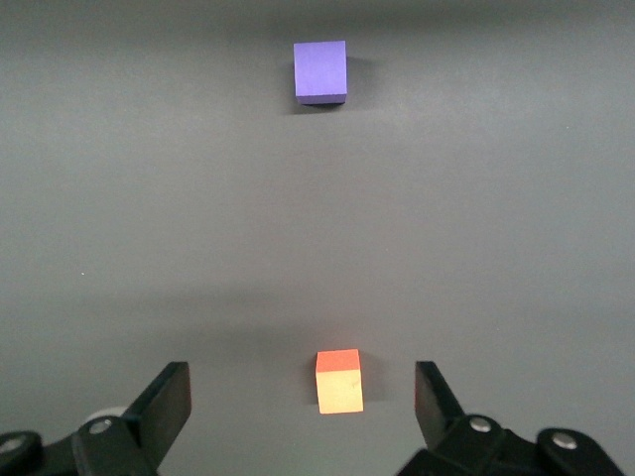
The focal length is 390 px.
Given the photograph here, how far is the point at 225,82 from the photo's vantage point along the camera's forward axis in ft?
1.673

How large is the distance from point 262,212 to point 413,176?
0.700 ft

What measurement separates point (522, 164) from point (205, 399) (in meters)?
0.574

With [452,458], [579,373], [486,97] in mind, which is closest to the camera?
[452,458]

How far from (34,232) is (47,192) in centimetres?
6.4

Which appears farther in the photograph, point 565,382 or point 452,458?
point 565,382

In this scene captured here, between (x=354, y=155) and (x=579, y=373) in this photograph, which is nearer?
(x=354, y=155)

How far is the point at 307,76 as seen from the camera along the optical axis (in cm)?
45.6

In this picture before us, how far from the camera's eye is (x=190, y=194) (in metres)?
0.538

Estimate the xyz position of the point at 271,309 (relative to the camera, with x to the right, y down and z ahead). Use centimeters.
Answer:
(-7.1, 10.3, 56.3)

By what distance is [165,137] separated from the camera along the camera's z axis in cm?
52.6

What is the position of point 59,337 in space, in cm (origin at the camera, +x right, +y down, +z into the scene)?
(-40.2, 15.1, 58.5)

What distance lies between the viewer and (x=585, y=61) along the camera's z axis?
48.8 cm

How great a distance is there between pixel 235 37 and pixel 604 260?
58.8cm

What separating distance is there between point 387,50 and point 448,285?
329 mm

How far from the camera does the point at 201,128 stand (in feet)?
1.711

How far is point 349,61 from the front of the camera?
0.500m

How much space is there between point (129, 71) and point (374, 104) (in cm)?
33.2

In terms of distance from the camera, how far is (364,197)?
1.736 ft

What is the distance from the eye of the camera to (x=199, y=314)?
56.9cm

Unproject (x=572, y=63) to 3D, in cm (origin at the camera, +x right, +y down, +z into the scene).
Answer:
(32.5, -22.6, 48.9)

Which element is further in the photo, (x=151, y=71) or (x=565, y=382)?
(x=565, y=382)

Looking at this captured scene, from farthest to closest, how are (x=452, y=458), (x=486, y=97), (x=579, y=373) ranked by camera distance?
(x=579, y=373), (x=486, y=97), (x=452, y=458)
